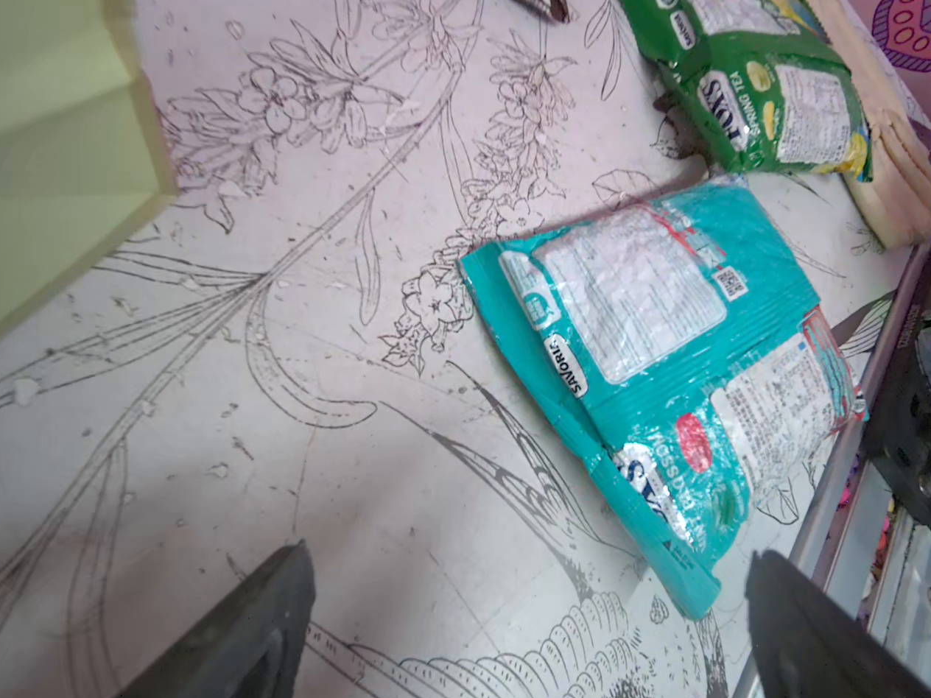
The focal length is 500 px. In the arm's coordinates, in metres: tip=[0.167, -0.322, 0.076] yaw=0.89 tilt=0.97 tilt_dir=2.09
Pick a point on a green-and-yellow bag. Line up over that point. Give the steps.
Green-and-yellow bag: at (751, 78)
Where the gripper would land: (428, 558)
Error right in the image ≈ 0.137 m
Error up in the image ≈ 0.203 m
Image right, in the arm's axes = (cos(yaw), sin(yaw)) = (cos(0.89), sin(0.89)) = (0.629, 0.777)
Image up, in the arm's axes = (-sin(yaw), cos(yaw)) = (-0.777, 0.629)
Move = error right × image right + error up × image up = 0.137 × (0.629, 0.777) + 0.203 × (-0.777, 0.629) = (-0.072, 0.234) m
Goal = tip + move = (0.167, -0.322) + (-0.072, 0.234) = (0.095, -0.088) m
Distance to move = √((-0.072)² + 0.234²) = 0.245 m
Lined up before moving (within 0.02 m)? 0.245 ≥ 0.02, so no
